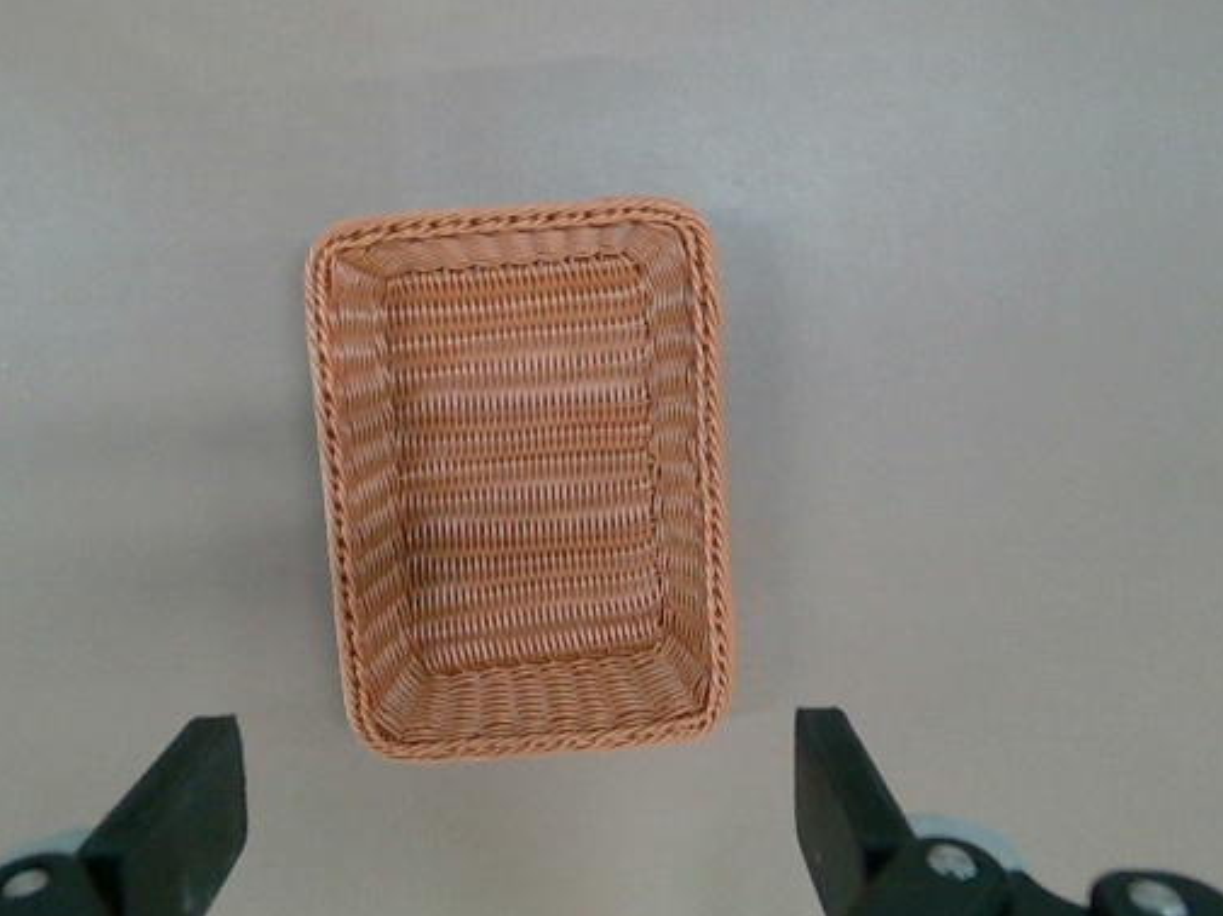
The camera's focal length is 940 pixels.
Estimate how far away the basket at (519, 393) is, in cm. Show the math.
Actual span ≈ 33.9 cm
Edges: (504, 210), (546, 748)
Span in the image = √((546 − 504)² + (748 − 210)²) = 540 px
Distance from the camera = focal length × actual span / span in the image = 940 × 33.9 / 540 = 59.0 cm
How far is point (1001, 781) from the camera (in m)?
0.66
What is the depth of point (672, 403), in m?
0.60
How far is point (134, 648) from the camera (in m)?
0.65
